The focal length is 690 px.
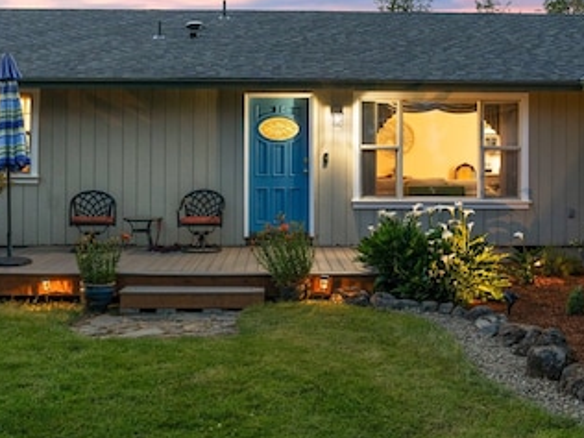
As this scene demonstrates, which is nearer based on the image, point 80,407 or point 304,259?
point 80,407

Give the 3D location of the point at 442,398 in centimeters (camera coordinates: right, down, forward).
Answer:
(86, 102, 402)

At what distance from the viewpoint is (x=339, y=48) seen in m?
9.73

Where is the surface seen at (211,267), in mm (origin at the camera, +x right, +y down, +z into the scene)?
(-856, 502, 7425)

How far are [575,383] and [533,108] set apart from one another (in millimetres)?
5757

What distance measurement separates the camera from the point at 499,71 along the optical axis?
8895mm

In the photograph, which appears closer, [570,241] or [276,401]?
[276,401]

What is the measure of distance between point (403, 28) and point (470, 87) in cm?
259

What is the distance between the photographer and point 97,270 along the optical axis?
6801 millimetres

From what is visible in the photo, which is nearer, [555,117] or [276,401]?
[276,401]

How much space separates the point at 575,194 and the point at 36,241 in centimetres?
717

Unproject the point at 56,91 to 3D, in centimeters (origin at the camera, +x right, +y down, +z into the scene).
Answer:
(-308, -167, 894)

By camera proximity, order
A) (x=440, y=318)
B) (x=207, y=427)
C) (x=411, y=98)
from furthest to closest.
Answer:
(x=411, y=98), (x=440, y=318), (x=207, y=427)

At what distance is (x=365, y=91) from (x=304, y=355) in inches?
197

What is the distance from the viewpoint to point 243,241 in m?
9.13

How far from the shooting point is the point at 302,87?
28.9 ft

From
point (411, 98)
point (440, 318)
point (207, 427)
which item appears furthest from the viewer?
point (411, 98)

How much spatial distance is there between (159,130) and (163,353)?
4638 mm

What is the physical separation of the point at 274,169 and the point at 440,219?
2323 millimetres

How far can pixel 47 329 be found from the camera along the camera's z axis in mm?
5760

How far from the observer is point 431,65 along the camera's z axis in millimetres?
9107

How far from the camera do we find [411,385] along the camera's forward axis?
4.25 m

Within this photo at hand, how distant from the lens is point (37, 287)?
7093 millimetres
